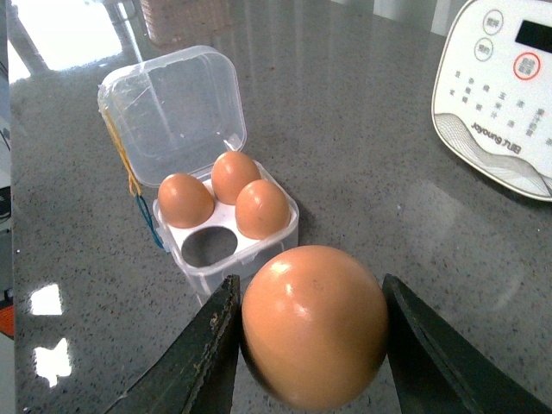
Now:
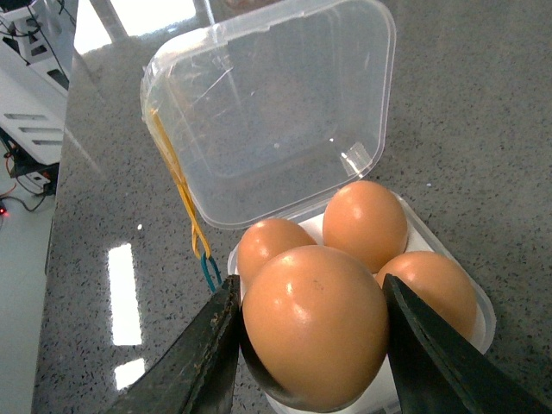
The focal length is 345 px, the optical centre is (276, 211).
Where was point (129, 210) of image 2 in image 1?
[78, 195]
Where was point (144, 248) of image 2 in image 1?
[92, 217]
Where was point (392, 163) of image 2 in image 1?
[266, 152]
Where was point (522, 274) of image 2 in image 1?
[333, 205]
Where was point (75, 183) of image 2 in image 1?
[28, 181]
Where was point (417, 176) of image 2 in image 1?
[282, 158]
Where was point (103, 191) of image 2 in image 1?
[53, 185]
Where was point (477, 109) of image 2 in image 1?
[323, 117]
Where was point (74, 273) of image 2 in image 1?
[36, 238]
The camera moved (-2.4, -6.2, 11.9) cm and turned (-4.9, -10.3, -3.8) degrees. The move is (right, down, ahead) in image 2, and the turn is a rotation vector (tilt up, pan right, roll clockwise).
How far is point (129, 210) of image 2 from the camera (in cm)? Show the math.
In image 1: (78, 195)
Lens distortion: small
With the camera's turn undone = (78, 195) rotated by (4.9, 10.3, 3.8) degrees = (154, 157)
Disparity in y = 157 - 210 = -53 px
Pixels from centre = 157 - 211 = -54 px
Depth = (focal length * move down - pixels from centre * move ahead) / disparity = (345 * (-6.2) - (-54) * 11.9) / (-53) = (-2139 - (-642.6)) / (-53) = -1496.4 / (-53) = 28.2 cm
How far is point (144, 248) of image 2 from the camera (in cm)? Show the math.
In image 1: (92, 217)
Lens distortion: small
With the camera's turn undone = (92, 217) rotated by (4.9, 10.3, 3.8) degrees = (166, 179)
Disparity in y = 179 - 248 = -69 px
Pixels from centre = 179 - 211 = -32 px
Depth = (focal length * move down - pixels from centre * move ahead) / disparity = (345 * (-6.2) - (-32) * 11.9) / (-69) = (-2139 - (-380.8)) / (-69) = -1758.2 / (-69) = 25.5 cm
